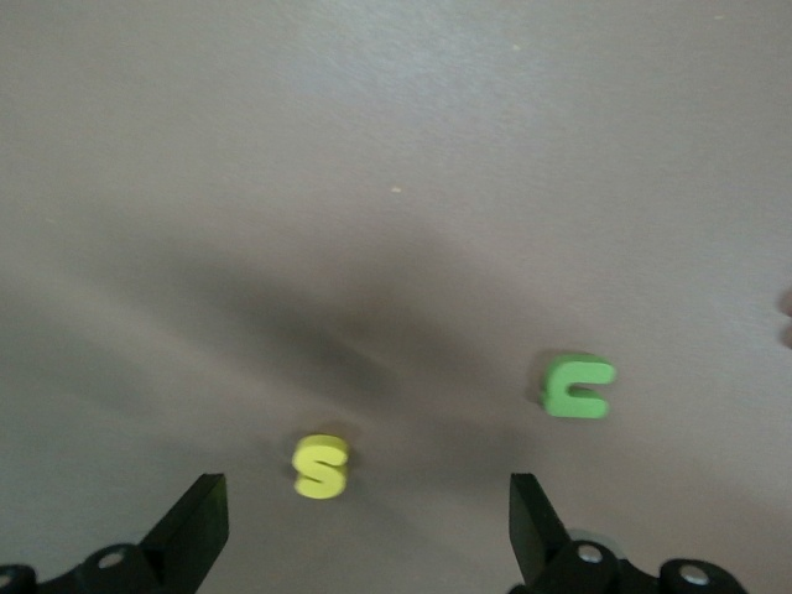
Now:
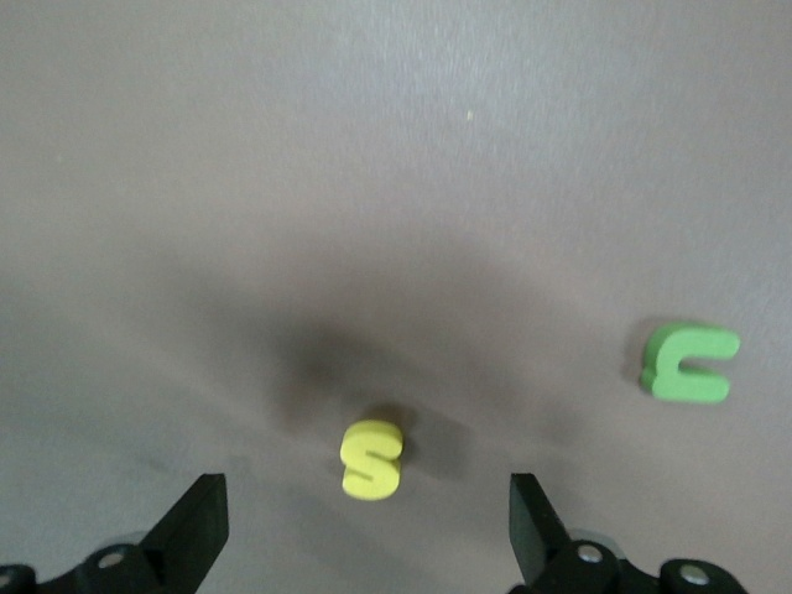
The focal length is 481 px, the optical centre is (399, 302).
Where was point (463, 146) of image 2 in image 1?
[397, 213]
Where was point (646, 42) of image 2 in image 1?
[540, 138]
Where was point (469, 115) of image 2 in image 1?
[402, 189]
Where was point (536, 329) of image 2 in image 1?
[456, 359]
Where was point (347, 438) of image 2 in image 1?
[300, 449]
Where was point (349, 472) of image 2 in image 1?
[302, 476]
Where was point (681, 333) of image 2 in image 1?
[569, 363]
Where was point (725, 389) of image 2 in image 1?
[603, 408]
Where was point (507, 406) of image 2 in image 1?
[434, 421]
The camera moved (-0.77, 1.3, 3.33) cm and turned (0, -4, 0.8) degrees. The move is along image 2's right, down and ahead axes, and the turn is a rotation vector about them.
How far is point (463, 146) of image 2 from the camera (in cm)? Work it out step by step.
In image 1: (397, 213)
Lens distortion: small
Corrected for the turn = (397, 213) rotated by (0, 4, -0.8) degrees = (429, 213)
Parallax in y = 213 − 146 = 67 px
Pixels from centre = 213 − 302 = -89 px
Depth = (focal length × move down − pixels from centre × move ahead) / parallax = (481 × 1.3 − (-89) × 3.33) / 67 = (625.3 − (-296.37)) / 67 = 921.67 / 67 = 13.8 cm
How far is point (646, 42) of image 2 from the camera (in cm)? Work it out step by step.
In image 1: (540, 138)
Lens distortion: small
Corrected for the turn = (540, 138) rotated by (0, 4, -0.8) degrees = (575, 132)
Parallax in y = 132 − 42 = 90 px
Pixels from centre = 132 − 302 = -170 px
Depth = (focal length × move down − pixels from centre × move ahead) / parallax = (481 × 1.3 − (-170) × 3.33) / 90 = (625.3 − (-566.1)) / 90 = 1191.4 / 90 = 13.2 cm
